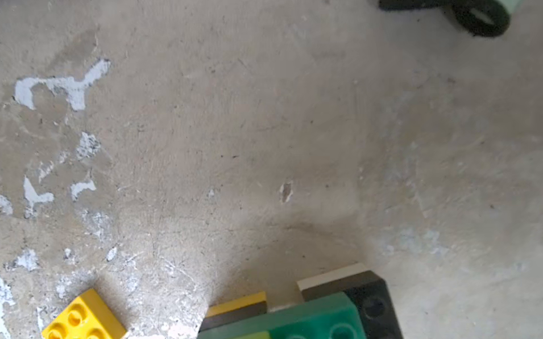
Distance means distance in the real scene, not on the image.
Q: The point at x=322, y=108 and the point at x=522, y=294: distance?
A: roughly 12.1 centimeters
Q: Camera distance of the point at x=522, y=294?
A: About 20.8 centimeters from the camera.
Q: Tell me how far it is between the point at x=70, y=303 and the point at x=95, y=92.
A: They're about 11.5 centimeters apart.
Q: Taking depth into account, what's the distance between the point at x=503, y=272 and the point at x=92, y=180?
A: About 20.7 centimeters.
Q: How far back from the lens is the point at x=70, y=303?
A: Estimated at 19.6 centimeters.
